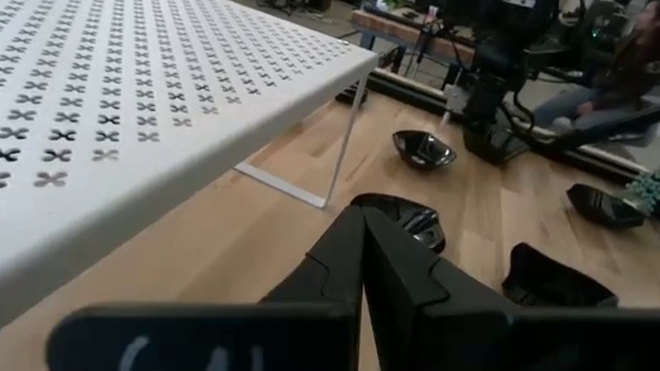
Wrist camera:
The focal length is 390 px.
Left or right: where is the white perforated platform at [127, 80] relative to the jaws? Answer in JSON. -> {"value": "left"}
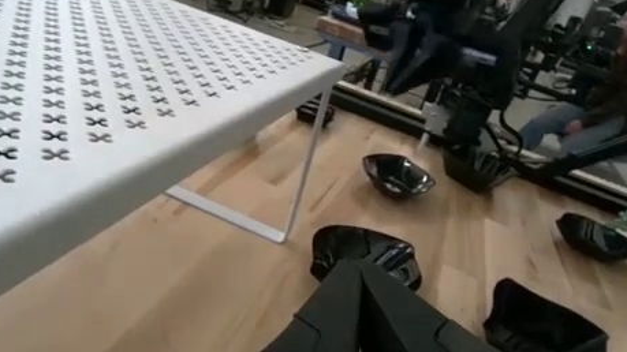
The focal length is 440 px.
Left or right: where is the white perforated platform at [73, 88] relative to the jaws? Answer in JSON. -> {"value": "left"}
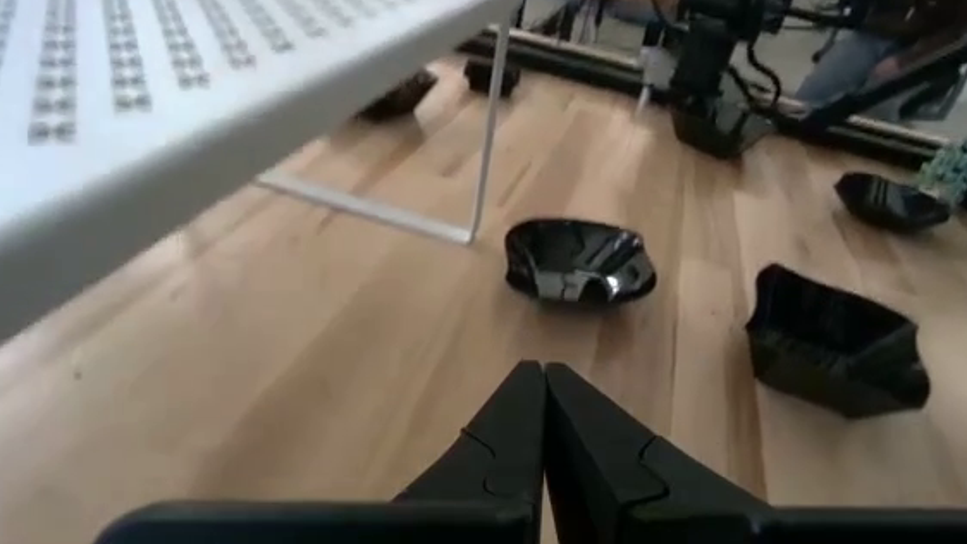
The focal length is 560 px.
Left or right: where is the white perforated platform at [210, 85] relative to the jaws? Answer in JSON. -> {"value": "left"}
